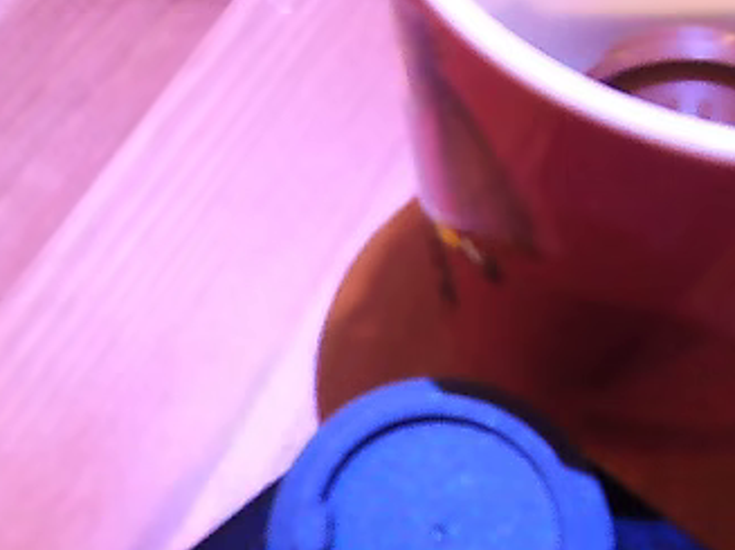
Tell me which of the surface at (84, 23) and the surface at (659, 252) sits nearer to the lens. Should be the surface at (659, 252).
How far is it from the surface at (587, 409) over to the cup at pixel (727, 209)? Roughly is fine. About 6 centimetres, straight-line.
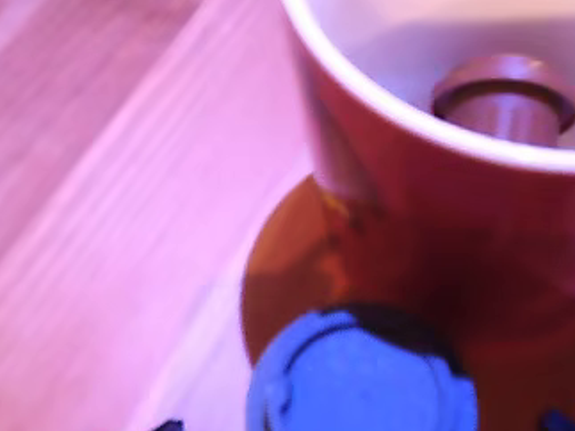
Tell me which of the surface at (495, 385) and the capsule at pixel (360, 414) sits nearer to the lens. Should be the capsule at pixel (360, 414).
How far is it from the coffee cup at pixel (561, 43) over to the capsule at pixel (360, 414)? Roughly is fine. About 10 centimetres, straight-line.
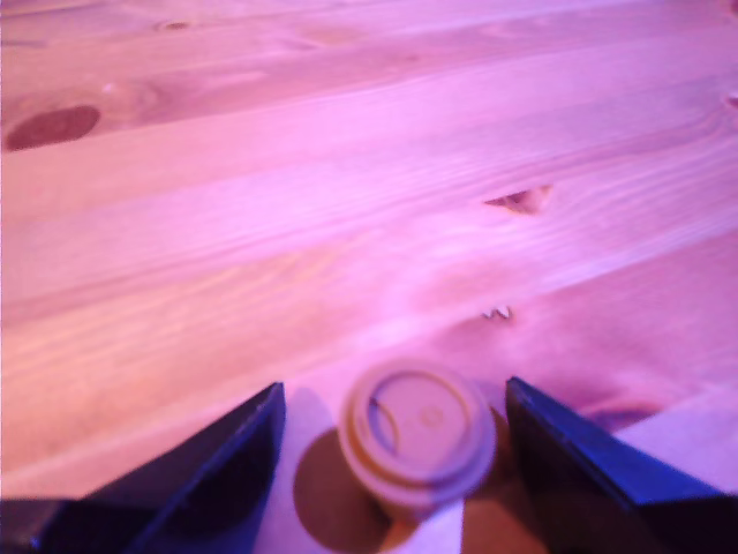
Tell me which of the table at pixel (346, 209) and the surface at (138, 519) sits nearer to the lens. Should be the surface at (138, 519).
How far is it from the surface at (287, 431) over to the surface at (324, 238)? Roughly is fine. About 7 centimetres, straight-line.
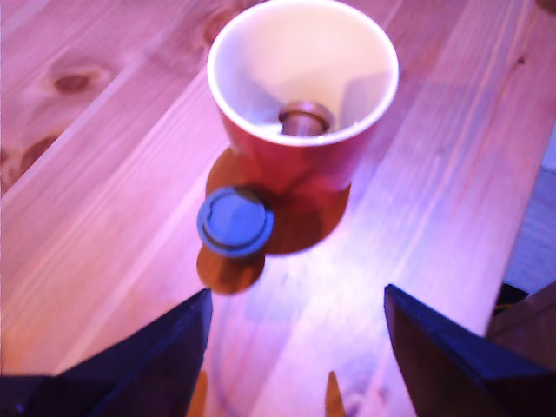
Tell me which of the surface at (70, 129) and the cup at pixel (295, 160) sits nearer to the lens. Should be the cup at pixel (295, 160).
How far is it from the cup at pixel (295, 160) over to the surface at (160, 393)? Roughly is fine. About 10 centimetres, straight-line.
